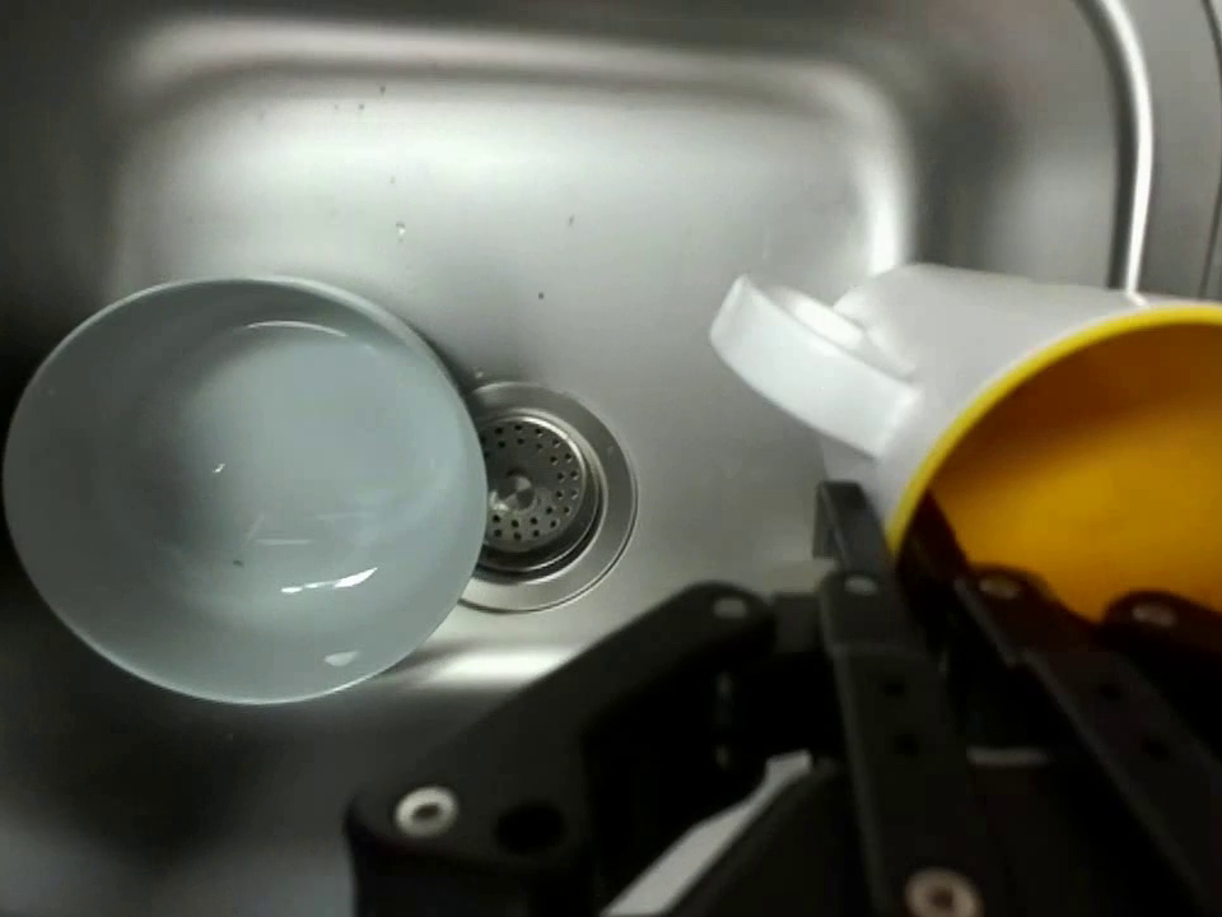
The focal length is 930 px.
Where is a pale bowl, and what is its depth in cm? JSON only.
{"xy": [250, 497], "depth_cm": 43.4}
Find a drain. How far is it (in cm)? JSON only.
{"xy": [535, 484], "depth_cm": 45.5}
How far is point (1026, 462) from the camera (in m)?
0.21
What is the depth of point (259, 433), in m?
0.43
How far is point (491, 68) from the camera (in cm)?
39.5
